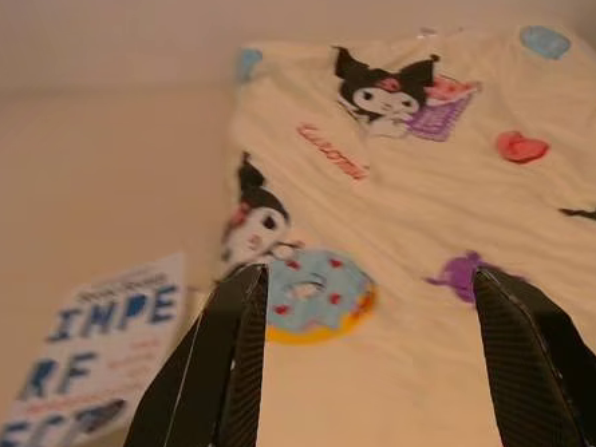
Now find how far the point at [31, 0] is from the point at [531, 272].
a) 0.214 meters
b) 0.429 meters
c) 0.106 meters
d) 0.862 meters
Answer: d) 0.862 meters
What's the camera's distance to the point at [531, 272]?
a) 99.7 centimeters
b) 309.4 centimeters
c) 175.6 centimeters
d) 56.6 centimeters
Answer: d) 56.6 centimeters
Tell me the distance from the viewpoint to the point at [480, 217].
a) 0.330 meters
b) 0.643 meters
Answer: b) 0.643 meters
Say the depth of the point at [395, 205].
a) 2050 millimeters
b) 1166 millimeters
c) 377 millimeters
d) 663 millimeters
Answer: d) 663 millimeters
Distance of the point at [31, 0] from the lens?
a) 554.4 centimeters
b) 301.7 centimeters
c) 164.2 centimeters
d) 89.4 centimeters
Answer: d) 89.4 centimeters
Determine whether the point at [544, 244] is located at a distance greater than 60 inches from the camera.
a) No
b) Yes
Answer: a) No
